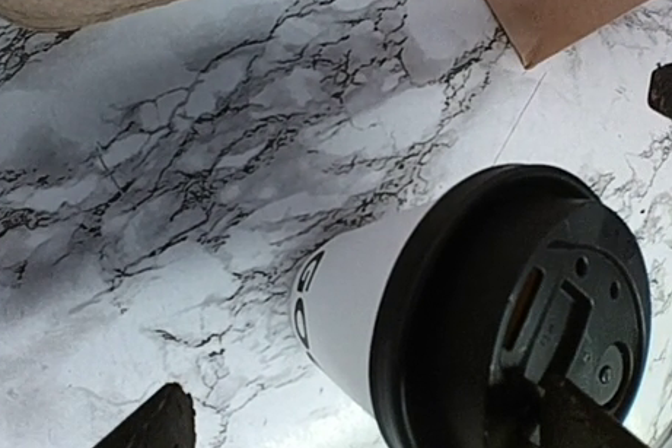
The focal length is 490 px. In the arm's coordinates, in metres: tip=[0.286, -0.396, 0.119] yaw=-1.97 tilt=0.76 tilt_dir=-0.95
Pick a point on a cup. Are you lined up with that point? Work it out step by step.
Cup: pixel (436, 311)
Going straight down, the gripper lands at: (365, 410)
Error right in the picture: about 0.013 m
Error up in the picture: about 0.022 m
Picture right, in the arm's axes = (cos(yaw), sin(yaw)) = (cos(-1.97), sin(-1.97)) = (-0.389, -0.921)
Picture up, in the arm's axes = (-sin(yaw), cos(yaw)) = (0.921, -0.389)
Move = error right * picture right + error up * picture up = 0.013 * (-0.389, -0.921) + 0.022 * (0.921, -0.389) = (0.015, -0.021) m
New position = tip + move = (0.286, -0.396) + (0.015, -0.021) = (0.301, -0.417) m
Distance to move = sqrt(0.015^2 + (-0.021)^2) = 0.026 m
Lined up (within 0.02 m)? 0.026 >= 0.02, so no
